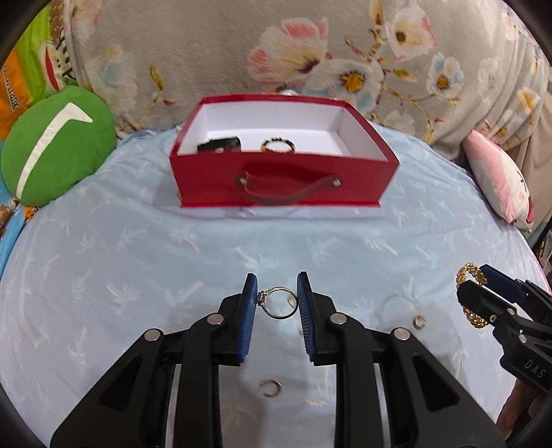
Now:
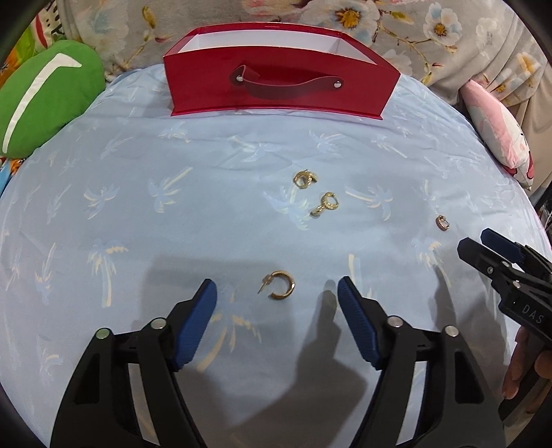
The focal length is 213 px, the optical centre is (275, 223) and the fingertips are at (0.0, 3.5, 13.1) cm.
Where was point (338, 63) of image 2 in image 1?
[337, 162]
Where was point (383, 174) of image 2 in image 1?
[370, 282]
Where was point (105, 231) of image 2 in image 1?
[133, 331]
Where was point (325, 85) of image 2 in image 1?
[324, 185]
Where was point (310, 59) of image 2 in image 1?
[311, 160]
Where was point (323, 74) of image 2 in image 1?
[322, 175]
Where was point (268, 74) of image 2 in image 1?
[271, 172]
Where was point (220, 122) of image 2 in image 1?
[226, 228]
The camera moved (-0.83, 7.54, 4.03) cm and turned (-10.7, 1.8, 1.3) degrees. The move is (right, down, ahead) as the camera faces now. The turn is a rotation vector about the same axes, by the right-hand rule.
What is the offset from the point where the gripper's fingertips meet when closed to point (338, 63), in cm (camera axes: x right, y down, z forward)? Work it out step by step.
Match in image 1: (337, 162)
Lens distortion: too large to triangulate
Estimated depth ≈ 20.5 cm
Right of the camera ≈ 7.9 cm
Down from the camera ≈ -20.4 cm
From the fingertips = (right, down, depth) - fingertips = (7.9, -20.4, 20.5) - (0.0, 3.5, 13.1) = (7.9, -23.9, 7.4) cm
If I closed now, would that point be between the fingertips? no
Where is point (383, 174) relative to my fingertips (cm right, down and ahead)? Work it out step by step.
Match in image 1: (370, 282)
Lens distortion: too large to triangulate
Estimated depth ≈ 20.2 cm
Right of the camera ≈ 11.5 cm
Down from the camera ≈ -5.3 cm
From the fingertips = (right, down, depth) - fingertips = (11.5, -5.3, 20.2) - (0.0, 3.5, 13.1) = (11.5, -8.8, 7.1) cm
If I closed now, would that point be between the fingertips? no
